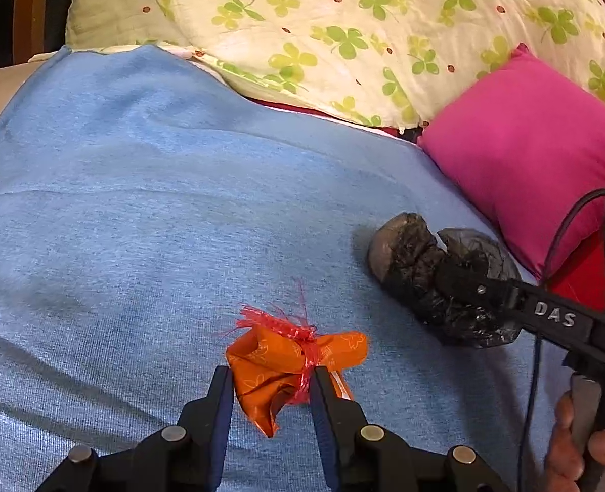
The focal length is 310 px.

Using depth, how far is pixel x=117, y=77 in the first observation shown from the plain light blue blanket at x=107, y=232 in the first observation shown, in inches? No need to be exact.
~10 inches
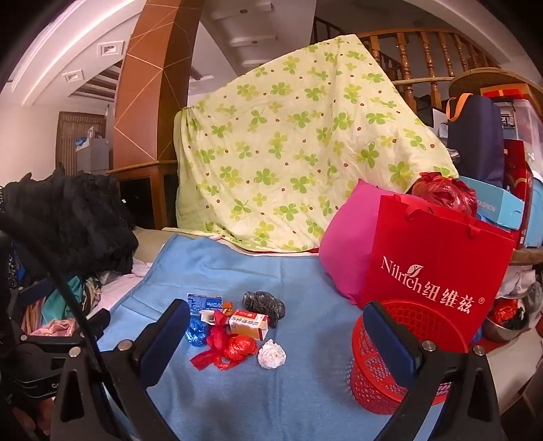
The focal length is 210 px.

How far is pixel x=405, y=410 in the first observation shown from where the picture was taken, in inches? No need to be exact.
~6 inches
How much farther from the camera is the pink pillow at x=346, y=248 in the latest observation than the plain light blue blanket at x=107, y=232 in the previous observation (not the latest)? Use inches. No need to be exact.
17 inches
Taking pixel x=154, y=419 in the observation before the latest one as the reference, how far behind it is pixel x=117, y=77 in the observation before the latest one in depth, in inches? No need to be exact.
~7 inches
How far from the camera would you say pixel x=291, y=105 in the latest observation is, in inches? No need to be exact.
~40 inches
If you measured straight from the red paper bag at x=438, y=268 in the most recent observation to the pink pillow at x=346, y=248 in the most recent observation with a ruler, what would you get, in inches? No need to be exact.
~13 inches
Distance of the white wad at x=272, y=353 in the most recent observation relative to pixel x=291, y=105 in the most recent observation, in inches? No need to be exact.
~46 inches
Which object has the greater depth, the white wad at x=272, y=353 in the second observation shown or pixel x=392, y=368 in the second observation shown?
the white wad at x=272, y=353 in the second observation shown
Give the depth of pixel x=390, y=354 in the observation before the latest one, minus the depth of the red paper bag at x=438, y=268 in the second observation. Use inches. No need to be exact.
-5 inches
